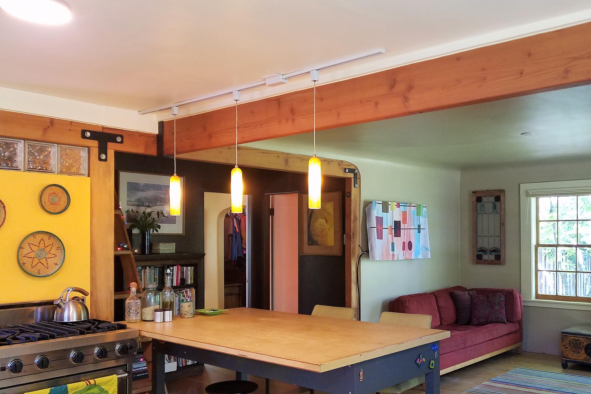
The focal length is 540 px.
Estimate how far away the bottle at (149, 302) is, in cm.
382.4
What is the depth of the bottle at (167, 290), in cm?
378.2
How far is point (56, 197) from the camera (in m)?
3.56
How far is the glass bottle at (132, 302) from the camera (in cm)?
362.9
